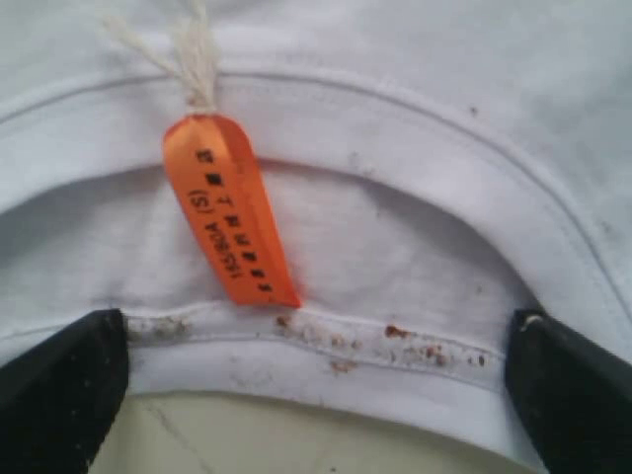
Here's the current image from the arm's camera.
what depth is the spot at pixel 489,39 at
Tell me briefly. It's roughly 10 cm from the lens.
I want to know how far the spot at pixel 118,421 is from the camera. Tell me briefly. Roughly 13 cm.
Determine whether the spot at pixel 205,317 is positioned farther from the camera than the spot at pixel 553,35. yes
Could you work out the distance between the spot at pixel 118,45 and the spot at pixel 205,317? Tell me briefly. Somewhere around 6 cm.
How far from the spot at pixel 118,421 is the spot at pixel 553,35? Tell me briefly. Straight line: 14 cm.
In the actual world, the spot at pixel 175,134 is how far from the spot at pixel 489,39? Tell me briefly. 7 cm or so.
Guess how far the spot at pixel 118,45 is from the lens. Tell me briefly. Roughly 10 cm.
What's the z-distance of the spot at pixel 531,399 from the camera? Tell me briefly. Depth: 11 cm.
